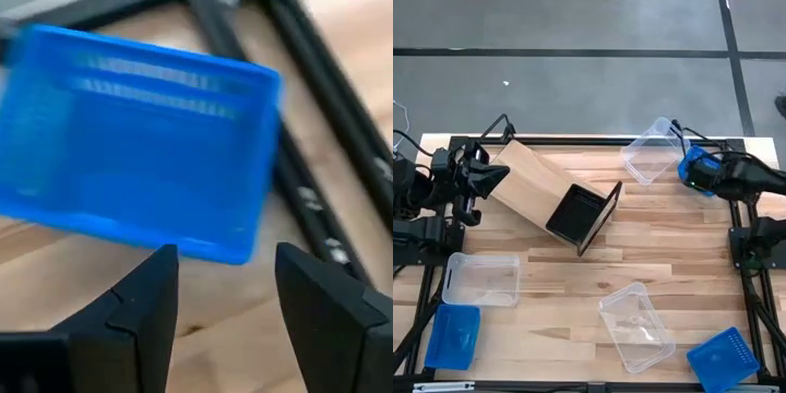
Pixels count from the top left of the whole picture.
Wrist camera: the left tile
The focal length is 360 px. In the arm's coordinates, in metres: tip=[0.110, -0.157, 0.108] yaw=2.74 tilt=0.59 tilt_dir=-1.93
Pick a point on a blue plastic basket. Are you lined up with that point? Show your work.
Blue plastic basket: at (131, 153)
Spot straight below the gripper: (224, 266)
Gap right in the image ≈ -0.063 m
Gap up in the image ≈ 0.082 m
Image right, in the arm's axes = (cos(yaw), sin(yaw)) = (cos(2.74), sin(2.74)) = (-0.920, 0.391)
Image up, in the arm's axes = (-sin(yaw), cos(yaw)) = (-0.391, -0.920)
Move = gap right × image right + gap up × image up = -0.063 × (-0.920, 0.391) + 0.082 × (-0.391, -0.920) = (0.026, -0.100) m
Target = tip + move = (0.110, -0.157) + (0.026, -0.100) = (0.136, -0.257) m
Length of the move = √(0.026² + (-0.100)²) = 0.103 m
Lined up (within 0.02 m)? 0.103 ≥ 0.02, so no
